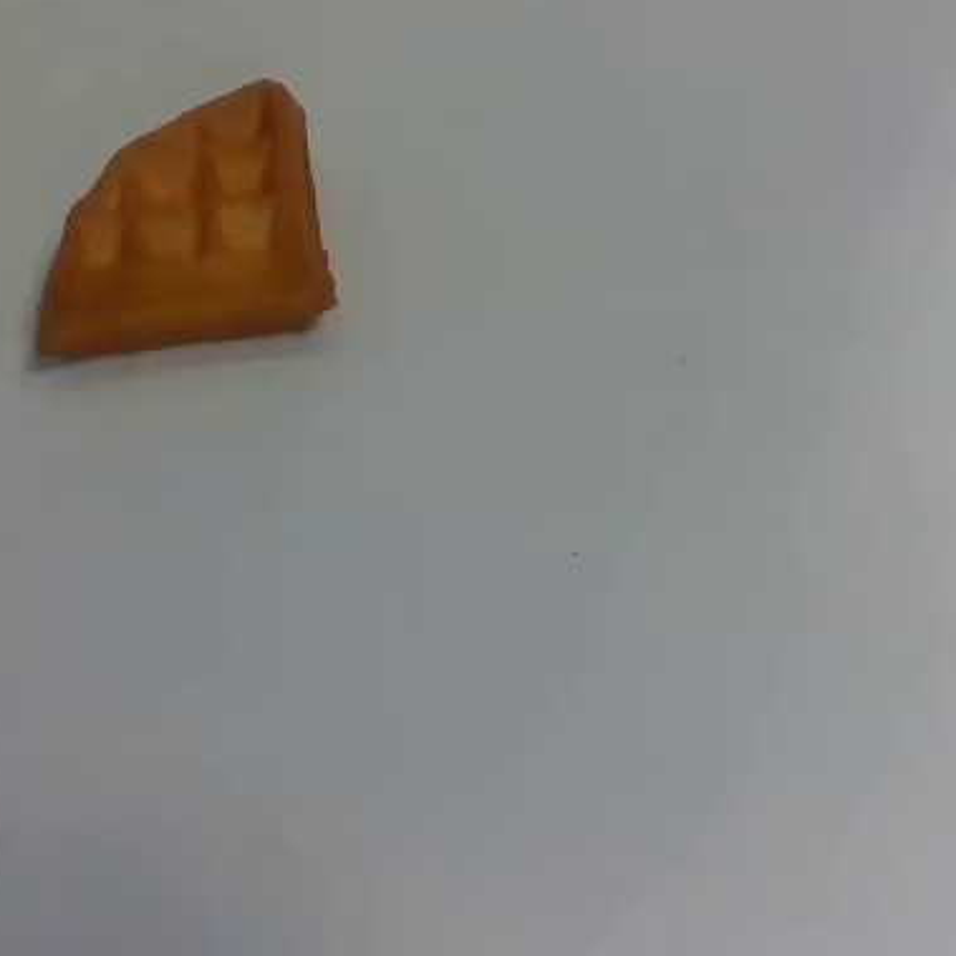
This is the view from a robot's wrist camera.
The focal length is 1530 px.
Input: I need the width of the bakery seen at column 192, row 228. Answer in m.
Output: Roughly 0.074 m.
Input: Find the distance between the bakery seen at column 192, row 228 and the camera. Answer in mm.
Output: Approximately 455 mm.
